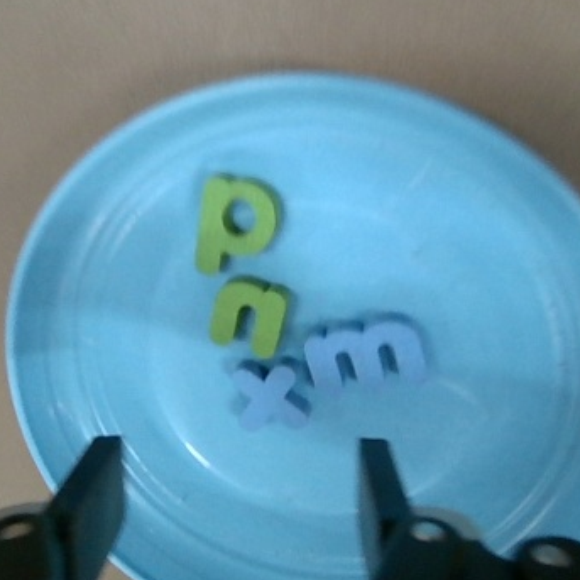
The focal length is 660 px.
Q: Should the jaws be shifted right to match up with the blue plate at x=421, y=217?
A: yep
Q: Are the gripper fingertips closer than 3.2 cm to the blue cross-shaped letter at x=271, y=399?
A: nope
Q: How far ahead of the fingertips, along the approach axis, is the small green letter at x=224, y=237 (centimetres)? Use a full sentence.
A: The gripper's remaining advance to be level with the small green letter at x=224, y=237 is 5.1 cm.
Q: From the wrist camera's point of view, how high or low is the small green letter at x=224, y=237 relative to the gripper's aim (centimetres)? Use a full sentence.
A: Aligning the fingers with the small green letter at x=224, y=237, as seen in the wrist camera, takes a vertical move of 6.1 cm up.
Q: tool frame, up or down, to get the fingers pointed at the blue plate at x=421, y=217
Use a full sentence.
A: In the gripper's frame, the vertical direction toward the blue plate at x=421, y=217 is up.
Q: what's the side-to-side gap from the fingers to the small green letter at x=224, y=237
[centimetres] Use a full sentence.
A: The side-to-side move that centers the gripper on the small green letter at x=224, y=237 is 0.7 cm left.
